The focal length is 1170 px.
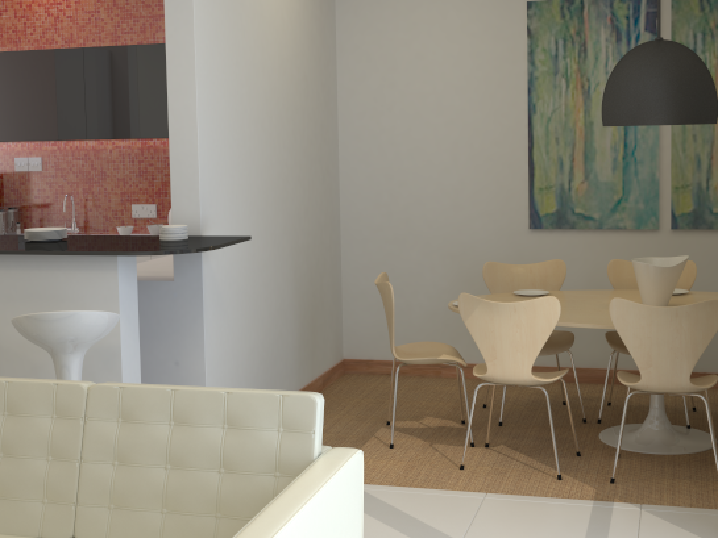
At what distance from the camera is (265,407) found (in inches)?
141

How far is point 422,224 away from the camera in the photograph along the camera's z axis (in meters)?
8.04

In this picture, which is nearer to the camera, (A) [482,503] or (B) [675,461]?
(A) [482,503]

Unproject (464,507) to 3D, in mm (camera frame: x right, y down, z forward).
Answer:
(476, 1080, 5368)

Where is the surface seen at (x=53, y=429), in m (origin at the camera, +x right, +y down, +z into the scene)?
(-0.99, 0.52, 3.77)

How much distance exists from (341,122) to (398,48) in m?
0.65

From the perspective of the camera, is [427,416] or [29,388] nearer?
[29,388]

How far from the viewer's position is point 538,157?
7.75m

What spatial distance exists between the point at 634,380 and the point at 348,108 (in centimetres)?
312

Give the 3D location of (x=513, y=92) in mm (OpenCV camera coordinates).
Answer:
(1022, -1174, 7764)

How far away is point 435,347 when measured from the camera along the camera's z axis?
674cm

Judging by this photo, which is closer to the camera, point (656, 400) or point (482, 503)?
point (482, 503)

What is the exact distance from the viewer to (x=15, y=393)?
12.5 ft

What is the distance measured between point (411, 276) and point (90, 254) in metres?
3.34

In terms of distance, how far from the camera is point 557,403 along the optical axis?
289 inches

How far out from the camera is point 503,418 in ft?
22.8

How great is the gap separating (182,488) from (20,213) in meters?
5.73

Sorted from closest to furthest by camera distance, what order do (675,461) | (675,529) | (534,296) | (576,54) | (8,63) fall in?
1. (675,529)
2. (675,461)
3. (534,296)
4. (576,54)
5. (8,63)

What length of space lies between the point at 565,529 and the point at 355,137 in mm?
3748

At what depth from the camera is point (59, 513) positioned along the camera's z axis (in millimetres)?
3711

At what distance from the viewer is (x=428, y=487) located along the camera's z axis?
224 inches

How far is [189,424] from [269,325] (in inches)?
124

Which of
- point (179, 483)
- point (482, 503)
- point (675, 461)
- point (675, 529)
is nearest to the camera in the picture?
point (179, 483)
